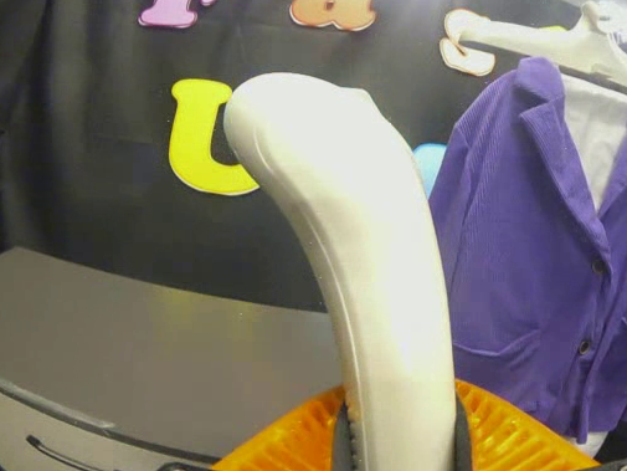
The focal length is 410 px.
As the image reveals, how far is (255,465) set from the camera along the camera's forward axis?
0.290 ft

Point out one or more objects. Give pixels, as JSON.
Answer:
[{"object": "pearl-white garment steamer", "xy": [368, 278]}, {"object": "white shirt", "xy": [596, 132]}, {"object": "purple ribbed jacket", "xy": [565, 267]}, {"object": "white hanger", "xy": [576, 49]}, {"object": "grey cabinet", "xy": [118, 356]}]

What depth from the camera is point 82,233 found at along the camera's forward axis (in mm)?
702

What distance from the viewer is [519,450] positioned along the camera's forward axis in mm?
82

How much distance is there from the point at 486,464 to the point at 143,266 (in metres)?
0.732

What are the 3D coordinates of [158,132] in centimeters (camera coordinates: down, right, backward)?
(-20.3, -28.9, -68.1)

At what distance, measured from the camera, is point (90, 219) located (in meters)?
0.698

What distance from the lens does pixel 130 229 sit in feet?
2.316

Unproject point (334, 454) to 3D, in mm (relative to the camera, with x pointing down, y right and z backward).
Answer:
(66, 2, -93)

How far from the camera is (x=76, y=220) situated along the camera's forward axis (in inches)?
27.42

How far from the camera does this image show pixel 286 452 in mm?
94

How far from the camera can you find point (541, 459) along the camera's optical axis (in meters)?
0.076
